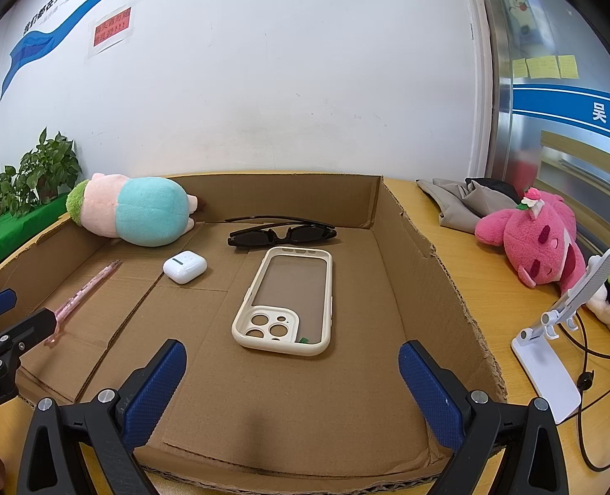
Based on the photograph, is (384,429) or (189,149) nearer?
(384,429)

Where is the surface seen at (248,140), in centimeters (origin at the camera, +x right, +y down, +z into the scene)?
(-16.8, -33.1, 72.2)

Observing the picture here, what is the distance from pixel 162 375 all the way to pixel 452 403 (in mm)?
103

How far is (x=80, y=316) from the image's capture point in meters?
0.172

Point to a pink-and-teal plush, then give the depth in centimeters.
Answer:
(134, 215), 26.0 centimeters

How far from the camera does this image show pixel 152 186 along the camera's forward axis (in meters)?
0.268

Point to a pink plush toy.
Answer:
(534,238)

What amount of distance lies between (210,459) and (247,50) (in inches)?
34.04

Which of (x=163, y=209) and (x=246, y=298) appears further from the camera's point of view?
(x=163, y=209)

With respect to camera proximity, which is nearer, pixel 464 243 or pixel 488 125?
pixel 464 243

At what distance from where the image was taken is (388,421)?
118 mm

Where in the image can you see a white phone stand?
[554, 334]

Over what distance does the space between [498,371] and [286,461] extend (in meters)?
0.111

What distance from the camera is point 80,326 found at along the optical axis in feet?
0.529

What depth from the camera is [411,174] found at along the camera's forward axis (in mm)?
794

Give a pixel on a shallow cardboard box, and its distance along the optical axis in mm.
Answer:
[433,271], 152 mm

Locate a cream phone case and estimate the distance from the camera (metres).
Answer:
(288, 300), 0.214 metres

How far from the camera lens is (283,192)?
31.9 cm

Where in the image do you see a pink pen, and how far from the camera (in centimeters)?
(84, 294), 19.5 centimeters

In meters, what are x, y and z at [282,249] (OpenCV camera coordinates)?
(-0.025, 0.002, 0.281)

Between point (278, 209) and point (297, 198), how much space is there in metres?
0.029

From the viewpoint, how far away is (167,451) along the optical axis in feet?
0.294

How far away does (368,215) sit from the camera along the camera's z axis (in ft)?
1.098
